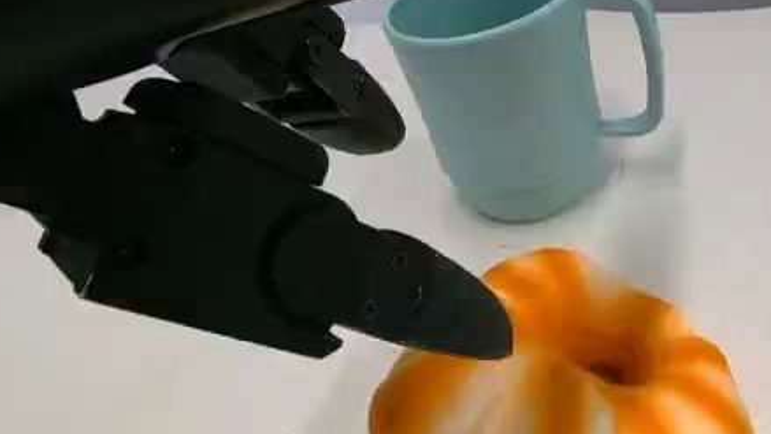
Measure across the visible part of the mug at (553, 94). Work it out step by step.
Physical span ≈ 10.0 cm
Endpoints: (418, 106), (663, 85)
Span in pixels = √((663 - 418)² + (106 - 85)²) = 246 px
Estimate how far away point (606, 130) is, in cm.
30.2
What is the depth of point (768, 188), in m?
0.288
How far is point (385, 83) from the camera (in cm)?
45.2
